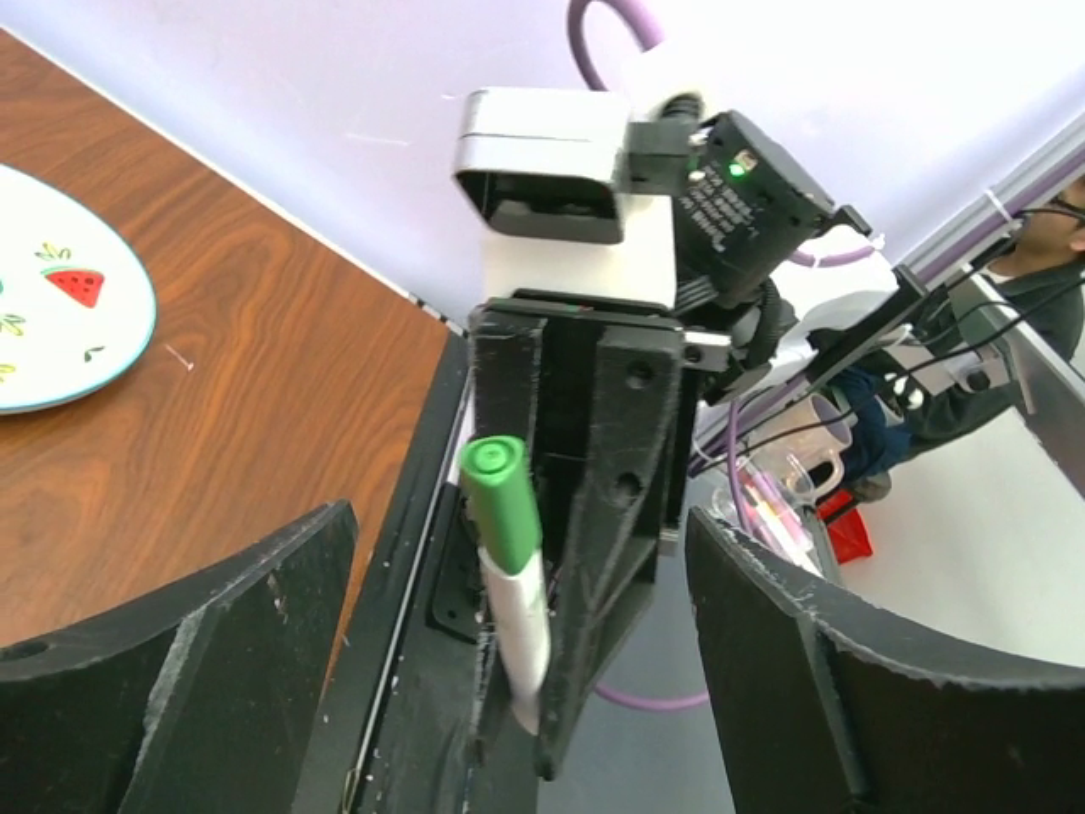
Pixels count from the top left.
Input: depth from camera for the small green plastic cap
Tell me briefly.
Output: Maybe 122 millimetres.
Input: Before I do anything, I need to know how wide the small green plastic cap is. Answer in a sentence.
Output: It's about 13 millimetres across.
